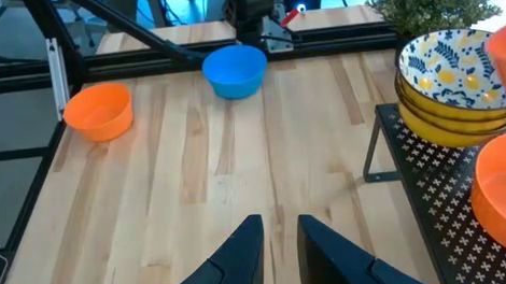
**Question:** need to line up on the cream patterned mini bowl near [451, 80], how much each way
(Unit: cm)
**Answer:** Right by 19.6 centimetres, up by 2.1 centimetres

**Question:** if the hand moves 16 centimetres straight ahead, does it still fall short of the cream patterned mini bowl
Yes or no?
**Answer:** Yes

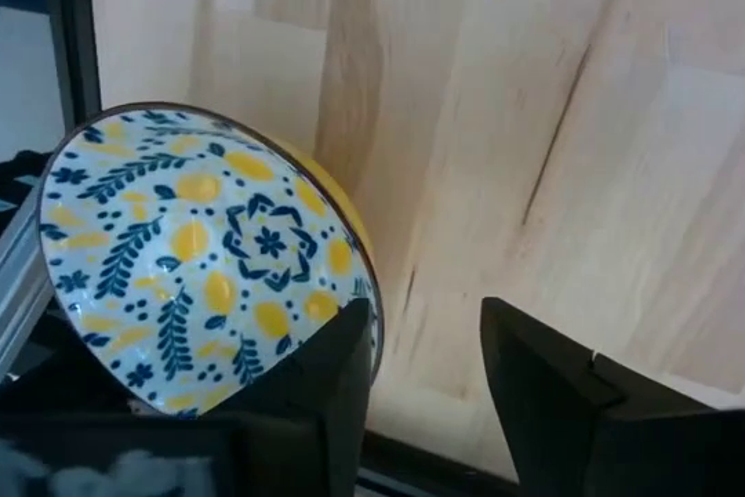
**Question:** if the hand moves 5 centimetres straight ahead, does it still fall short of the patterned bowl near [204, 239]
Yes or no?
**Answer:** Yes

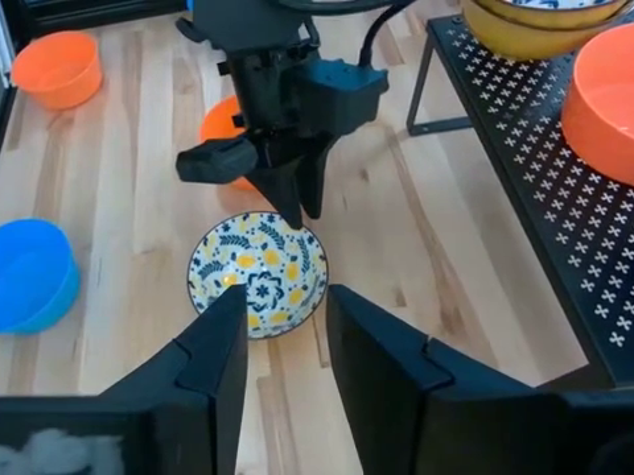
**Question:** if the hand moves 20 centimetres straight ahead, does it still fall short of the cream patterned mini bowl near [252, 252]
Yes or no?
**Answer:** Yes

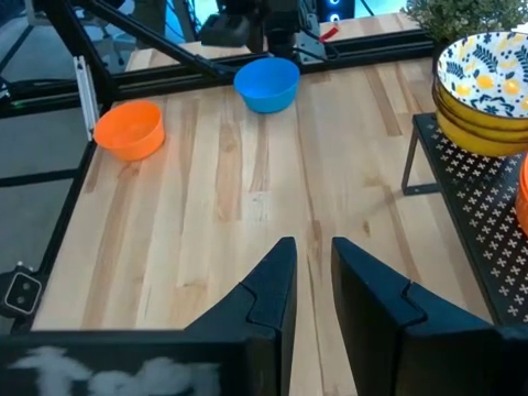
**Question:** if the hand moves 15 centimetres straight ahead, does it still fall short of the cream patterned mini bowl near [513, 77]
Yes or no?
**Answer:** Yes

